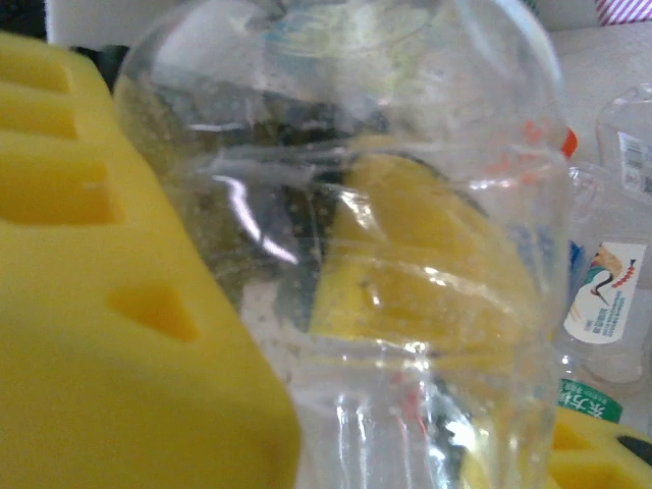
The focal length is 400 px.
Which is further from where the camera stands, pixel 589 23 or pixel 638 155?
pixel 589 23

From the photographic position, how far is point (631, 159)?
1.027 feet

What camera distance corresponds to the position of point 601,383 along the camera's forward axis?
0.25 meters

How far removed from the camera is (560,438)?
64mm

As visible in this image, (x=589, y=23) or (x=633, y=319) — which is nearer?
(x=633, y=319)

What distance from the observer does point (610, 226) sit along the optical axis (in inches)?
13.52

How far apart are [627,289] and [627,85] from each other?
0.31 m

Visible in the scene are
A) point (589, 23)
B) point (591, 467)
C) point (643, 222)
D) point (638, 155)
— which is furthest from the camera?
point (589, 23)

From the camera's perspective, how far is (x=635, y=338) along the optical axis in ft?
0.76

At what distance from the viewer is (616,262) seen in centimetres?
26.3

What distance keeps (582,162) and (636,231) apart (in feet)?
0.35

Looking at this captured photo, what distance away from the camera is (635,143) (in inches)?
11.74

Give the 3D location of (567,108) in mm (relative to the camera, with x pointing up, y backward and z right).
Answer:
(163, -469, 292)

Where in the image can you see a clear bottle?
(406,204)

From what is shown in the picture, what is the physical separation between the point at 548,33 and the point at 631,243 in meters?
0.48

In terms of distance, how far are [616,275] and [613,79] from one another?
321 mm

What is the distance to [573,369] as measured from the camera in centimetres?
24.9

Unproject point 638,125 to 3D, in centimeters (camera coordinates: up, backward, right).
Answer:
(8.9, -29.2, 23.4)
